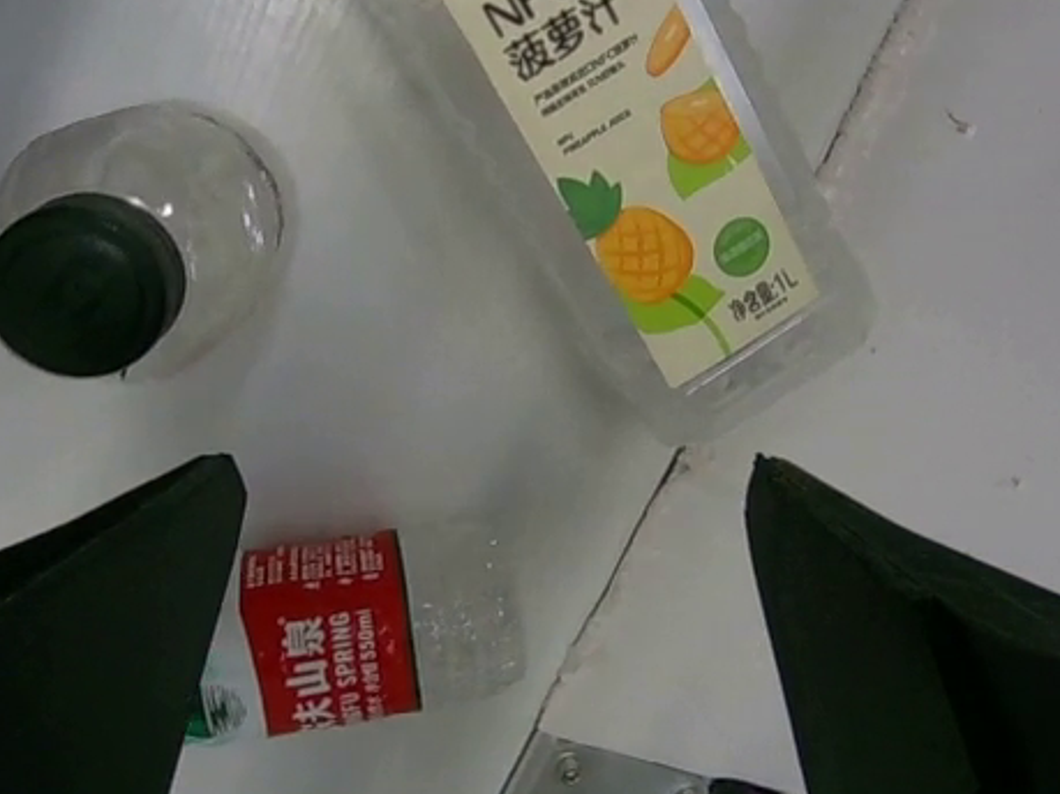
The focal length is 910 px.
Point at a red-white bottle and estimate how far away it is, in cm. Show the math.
Pixel: (333, 633)
Opposite edges: (331, 538), (359, 720)
Size in the image = sqrt((359 - 331)^2 + (720 - 538)^2) = 184 px
True size: about 6.0 cm
Distance = focal length * true size / size in the image = 910 * 6.0 / 184 = 29.7 cm
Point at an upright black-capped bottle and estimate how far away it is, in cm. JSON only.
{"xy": [125, 271], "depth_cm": 15.0}
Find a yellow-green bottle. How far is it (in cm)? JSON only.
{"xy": [622, 132], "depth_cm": 23.5}
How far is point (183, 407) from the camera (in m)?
0.31
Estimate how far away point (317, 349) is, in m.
0.32
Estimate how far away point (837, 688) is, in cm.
10.5
